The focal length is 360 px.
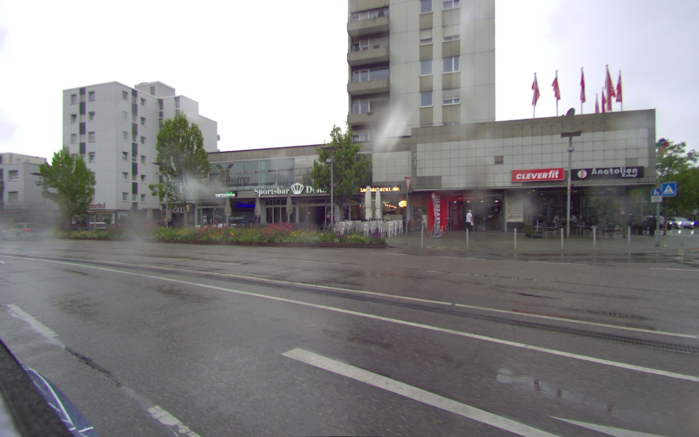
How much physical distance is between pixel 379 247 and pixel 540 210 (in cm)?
2249

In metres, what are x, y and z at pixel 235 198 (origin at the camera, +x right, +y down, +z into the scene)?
(-10.48, -1.79, 34.91)

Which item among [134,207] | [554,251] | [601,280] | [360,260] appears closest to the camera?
[601,280]

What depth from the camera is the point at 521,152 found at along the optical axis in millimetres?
24991

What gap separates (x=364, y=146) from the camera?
105ft

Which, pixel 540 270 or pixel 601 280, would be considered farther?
pixel 540 270

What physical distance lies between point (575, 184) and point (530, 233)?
212 inches

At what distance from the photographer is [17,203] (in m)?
48.0

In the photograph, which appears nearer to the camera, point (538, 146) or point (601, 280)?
point (601, 280)

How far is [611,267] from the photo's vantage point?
1018cm

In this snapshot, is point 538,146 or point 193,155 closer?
point 538,146

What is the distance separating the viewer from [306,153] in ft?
110

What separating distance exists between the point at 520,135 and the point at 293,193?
62.2ft

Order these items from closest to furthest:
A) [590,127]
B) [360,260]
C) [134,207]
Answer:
[360,260], [590,127], [134,207]

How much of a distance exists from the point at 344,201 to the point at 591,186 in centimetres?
1689

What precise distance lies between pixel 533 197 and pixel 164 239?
93.9 ft

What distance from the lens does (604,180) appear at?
77.1ft

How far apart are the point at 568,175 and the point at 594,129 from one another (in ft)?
10.5

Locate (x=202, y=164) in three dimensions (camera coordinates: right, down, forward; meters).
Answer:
(-12.76, -4.63, 32.83)

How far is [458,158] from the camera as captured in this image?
86.2 ft

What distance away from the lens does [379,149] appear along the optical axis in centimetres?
3063

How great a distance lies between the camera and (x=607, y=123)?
77.1 feet

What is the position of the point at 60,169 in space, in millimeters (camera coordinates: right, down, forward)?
(-28600, -4651, 36659)
